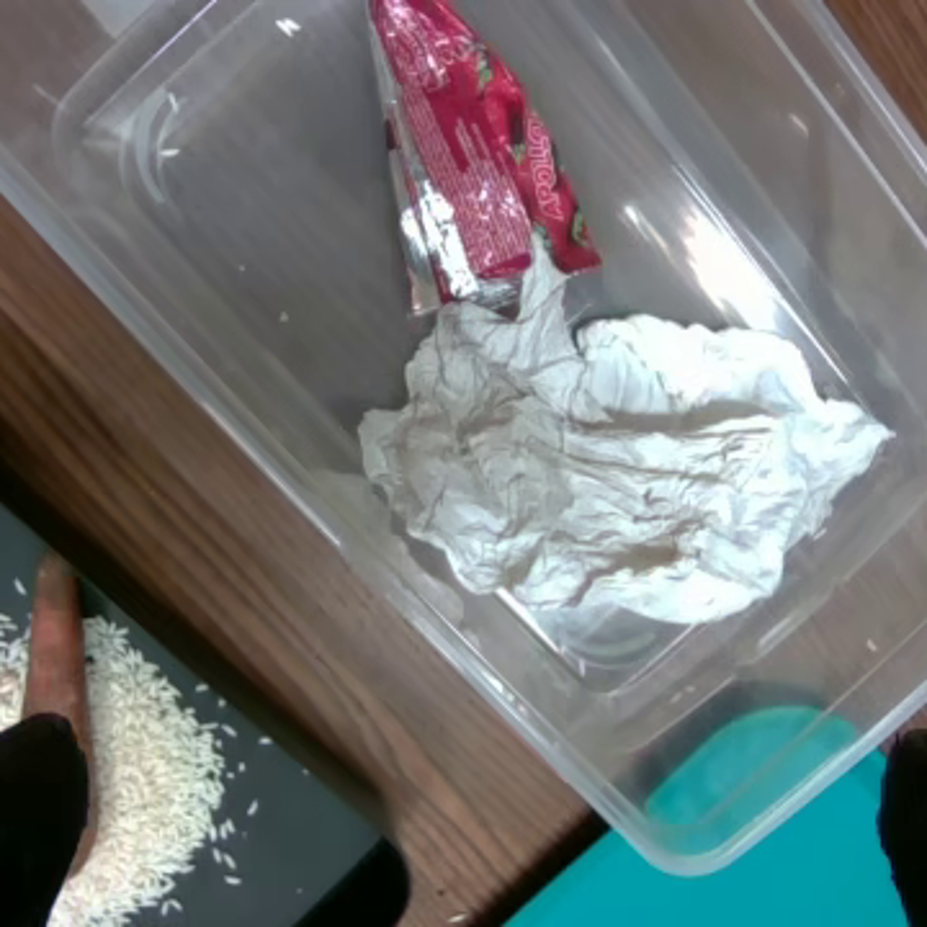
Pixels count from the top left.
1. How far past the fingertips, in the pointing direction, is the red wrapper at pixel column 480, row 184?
21.4 cm
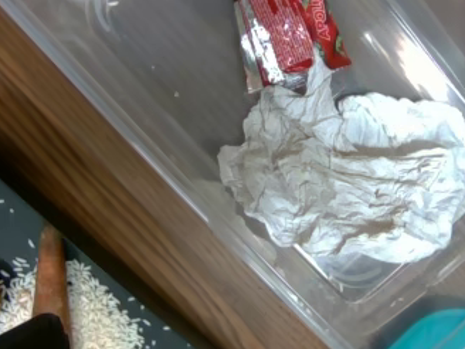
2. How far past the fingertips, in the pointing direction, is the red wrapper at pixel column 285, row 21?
21.3 cm
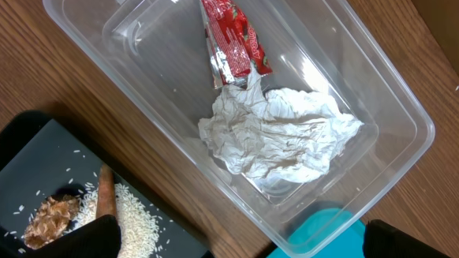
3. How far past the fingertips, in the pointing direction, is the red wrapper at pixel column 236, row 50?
21.3 cm
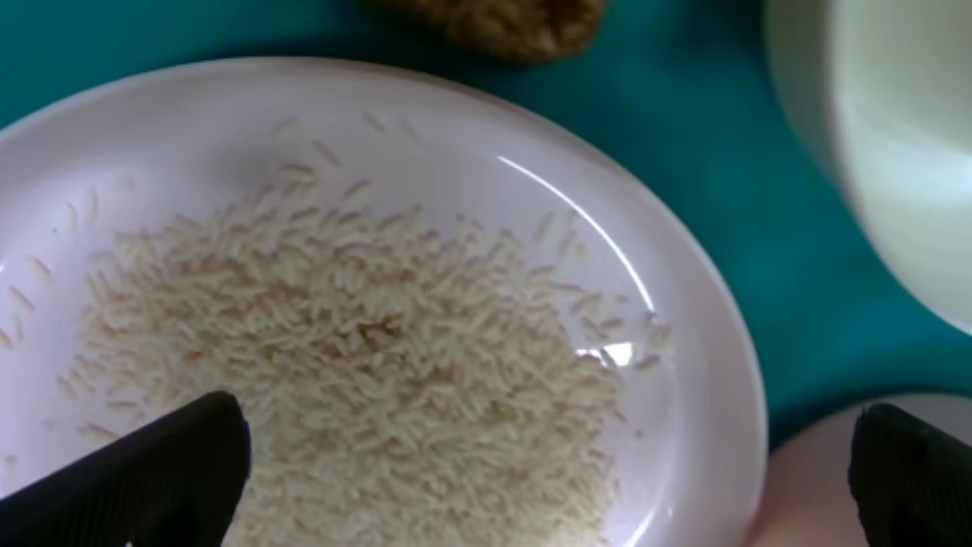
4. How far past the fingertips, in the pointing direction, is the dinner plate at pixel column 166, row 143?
4.4 cm
